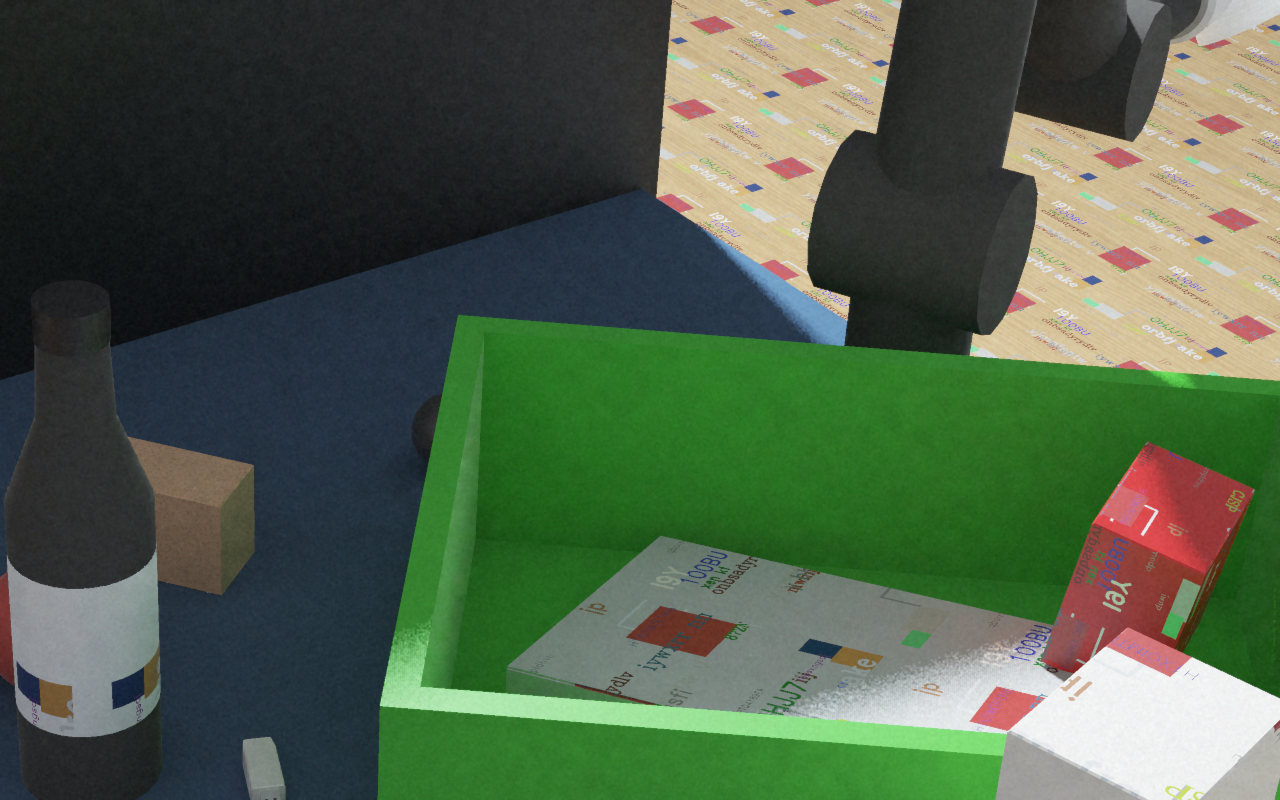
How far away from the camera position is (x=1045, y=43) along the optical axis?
5.040ft

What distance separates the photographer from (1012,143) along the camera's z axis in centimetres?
395.3

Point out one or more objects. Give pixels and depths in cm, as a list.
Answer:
- box (1149, 558): 115.8 cm

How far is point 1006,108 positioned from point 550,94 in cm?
36.6

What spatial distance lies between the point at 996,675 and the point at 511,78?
53.8 centimetres

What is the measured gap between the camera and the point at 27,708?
114.4 cm

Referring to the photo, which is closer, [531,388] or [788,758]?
[788,758]

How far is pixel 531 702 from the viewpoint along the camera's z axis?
1.05 m

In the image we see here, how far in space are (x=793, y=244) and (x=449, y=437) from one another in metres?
2.46

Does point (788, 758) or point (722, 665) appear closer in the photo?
point (788, 758)

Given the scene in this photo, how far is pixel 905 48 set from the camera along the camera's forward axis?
4.306 ft

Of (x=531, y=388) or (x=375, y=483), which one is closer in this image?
(x=531, y=388)

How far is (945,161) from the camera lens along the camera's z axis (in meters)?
1.31

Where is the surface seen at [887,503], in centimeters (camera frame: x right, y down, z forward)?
(11.9, 5.0, 132.8)

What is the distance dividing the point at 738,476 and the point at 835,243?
12.3 centimetres

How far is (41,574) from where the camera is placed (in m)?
1.10

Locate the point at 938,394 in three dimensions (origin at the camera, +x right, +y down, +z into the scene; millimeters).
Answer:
(140, -3, 1295)

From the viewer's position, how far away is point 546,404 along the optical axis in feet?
4.29
